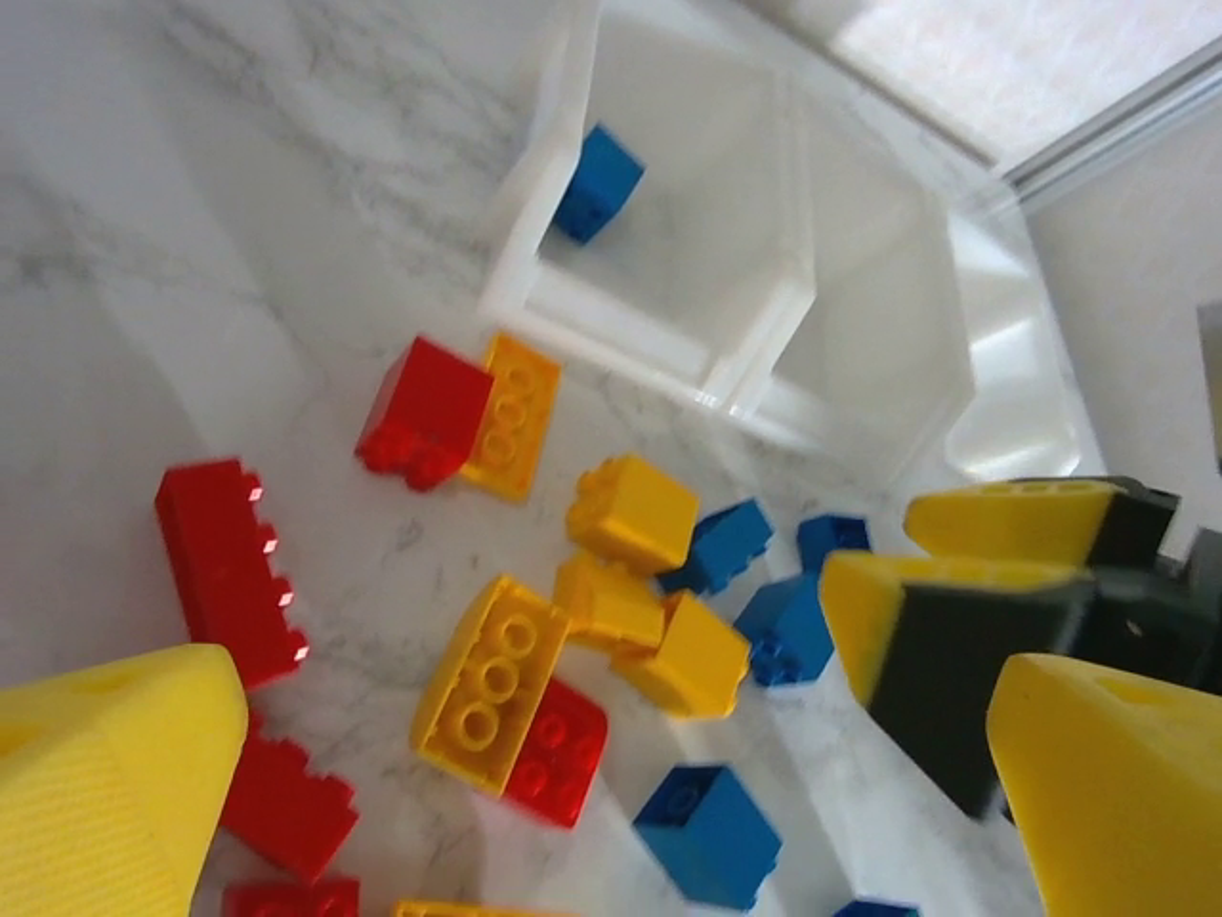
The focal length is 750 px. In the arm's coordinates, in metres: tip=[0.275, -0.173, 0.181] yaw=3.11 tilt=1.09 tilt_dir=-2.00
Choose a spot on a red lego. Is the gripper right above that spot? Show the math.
Red lego: at (218, 545)
Going straight down, the gripper lands at: (304, 745)
Error right in the picture ~ -0.033 m
Error up in the picture ~ 0.049 m
Picture right, in the arm's axes = (cos(yaw), sin(yaw)) = (cos(3.11), sin(3.11)) = (-1.000, 0.032)
Picture up, in the arm's axes = (-sin(yaw), cos(yaw)) = (-0.032, -1.000)
Move = error right * picture right + error up * picture up = -0.033 * (-1.000, 0.032) + 0.049 * (-0.032, -1.000) = (0.031, -0.050) m
Target = tip + move = (0.275, -0.173) + (0.031, -0.050) = (0.306, -0.223) m
Distance to move = sqrt(0.031**2 + (-0.050)**2) = 0.059 m
Lined up (within 0.02 m)? 0.059 >= 0.02, so no
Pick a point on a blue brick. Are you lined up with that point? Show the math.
Blue brick: at (701, 826)
Going straight down, the gripper lands at: (304, 745)
Error right in the picture ~ 0.138 m
Error up in the picture ~ -0.020 m
Picture right, in the arm's axes = (cos(yaw), sin(yaw)) = (cos(3.11), sin(3.11)) = (-1.000, 0.032)
Picture up, in the arm's axes = (-sin(yaw), cos(yaw)) = (-0.032, -1.000)
Move = error right * picture right + error up * picture up = 0.138 * (-1.000, 0.032) + (-0.020) * (-0.032, -1.000) = (-0.137, 0.024) m
Target = tip + move = (0.275, -0.173) + (-0.137, 0.024) = (0.138, -0.149) m
Distance to move = sqrt((-0.137)**2 + 0.024**2) = 0.139 m
Lined up (within 0.02 m)? 0.139 >= 0.02, so no
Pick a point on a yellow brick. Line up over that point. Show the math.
Yellow brick: at (482, 698)
Going straight down, the gripper lands at: (304, 745)
Error right in the picture ~ 0.055 m
Error up in the picture ~ 0.018 m
Picture right, in the arm's axes = (cos(yaw), sin(yaw)) = (cos(3.11), sin(3.11)) = (-1.000, 0.032)
Picture up, in the arm's axes = (-sin(yaw), cos(yaw)) = (-0.032, -1.000)
Move = error right * picture right + error up * picture up = 0.055 * (-1.000, 0.032) + 0.018 * (-0.032, -1.000) = (-0.056, -0.016) m
Target = tip + move = (0.275, -0.173) + (-0.056, -0.016) = (0.219, -0.189) m
Distance to move = sqrt((-0.056)**2 + (-0.016)**2) = 0.058 m
Lined up to begin with (within 0.02 m)? 0.058 >= 0.02, so no
